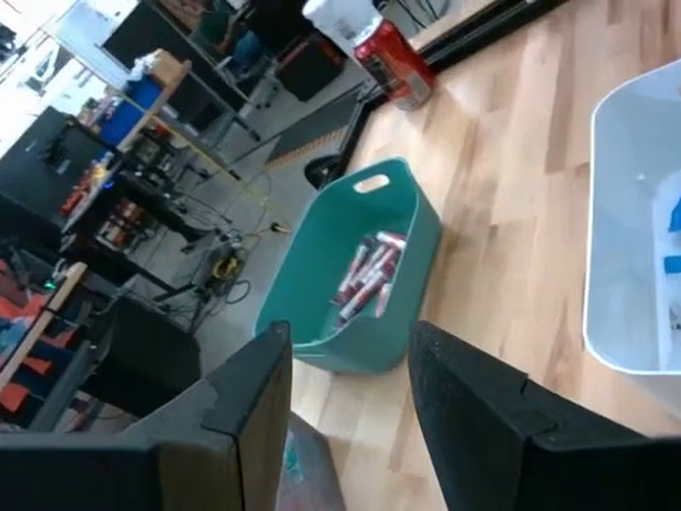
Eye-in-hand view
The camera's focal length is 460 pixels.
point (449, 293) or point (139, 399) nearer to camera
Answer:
Point (449, 293)
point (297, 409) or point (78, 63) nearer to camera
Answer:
Point (297, 409)
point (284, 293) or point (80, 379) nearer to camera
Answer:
Point (284, 293)
